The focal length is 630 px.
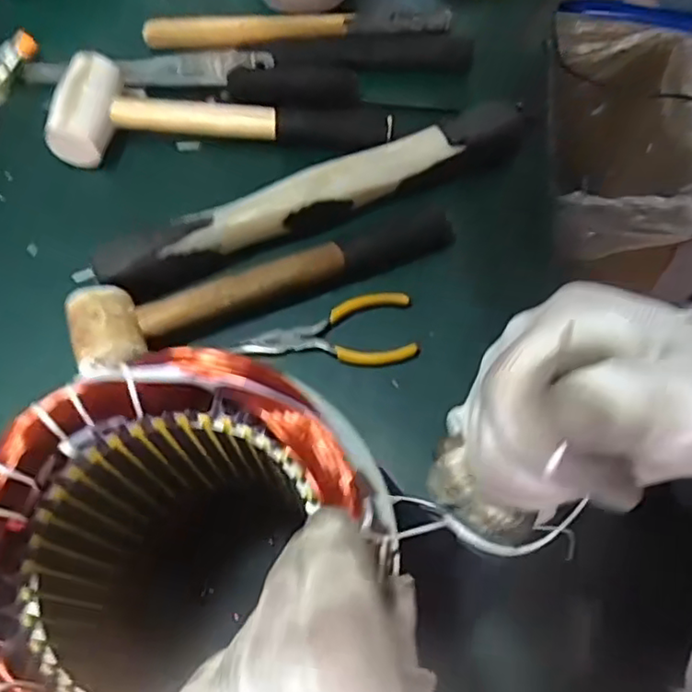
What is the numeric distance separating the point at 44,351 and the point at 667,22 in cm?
106.0

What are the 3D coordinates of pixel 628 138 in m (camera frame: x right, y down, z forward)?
(0.520, -0.381, 1.158)

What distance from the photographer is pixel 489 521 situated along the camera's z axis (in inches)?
8.69

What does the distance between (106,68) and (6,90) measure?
108mm

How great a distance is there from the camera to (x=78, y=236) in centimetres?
48.2

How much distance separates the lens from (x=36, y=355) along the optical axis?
0.461 metres

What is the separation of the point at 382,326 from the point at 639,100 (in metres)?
0.910

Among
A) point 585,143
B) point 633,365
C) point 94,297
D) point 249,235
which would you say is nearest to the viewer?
point 633,365

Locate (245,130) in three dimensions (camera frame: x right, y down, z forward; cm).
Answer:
(-7.8, -16.8, 49.1)

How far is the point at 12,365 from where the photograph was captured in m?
0.459

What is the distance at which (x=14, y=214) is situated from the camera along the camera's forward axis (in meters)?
0.491

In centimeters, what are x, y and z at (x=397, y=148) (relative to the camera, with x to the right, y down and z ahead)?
(3.7, -14.2, 45.5)

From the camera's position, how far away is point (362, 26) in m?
0.521

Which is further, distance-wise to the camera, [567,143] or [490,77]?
[567,143]

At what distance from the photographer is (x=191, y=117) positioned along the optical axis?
0.489m

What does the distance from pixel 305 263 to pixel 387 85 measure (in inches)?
7.53

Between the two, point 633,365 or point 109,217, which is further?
point 109,217

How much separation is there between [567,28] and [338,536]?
109.0cm

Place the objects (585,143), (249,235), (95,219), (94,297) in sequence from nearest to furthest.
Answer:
(94,297), (249,235), (95,219), (585,143)

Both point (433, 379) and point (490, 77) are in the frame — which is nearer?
point (433, 379)

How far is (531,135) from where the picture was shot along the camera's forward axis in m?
0.480

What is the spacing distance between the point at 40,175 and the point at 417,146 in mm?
301

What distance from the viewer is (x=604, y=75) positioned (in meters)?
1.040
